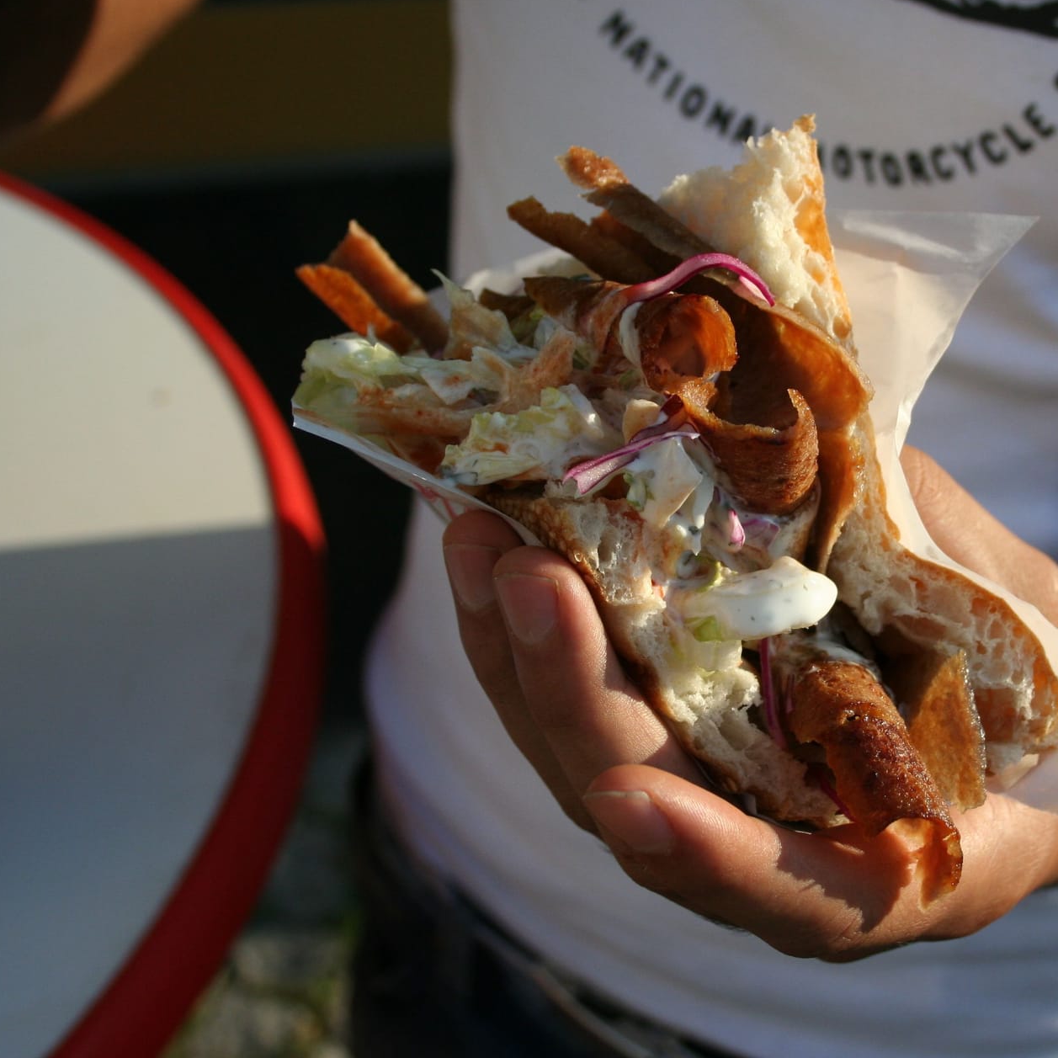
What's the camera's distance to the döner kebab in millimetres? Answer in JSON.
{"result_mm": 335}
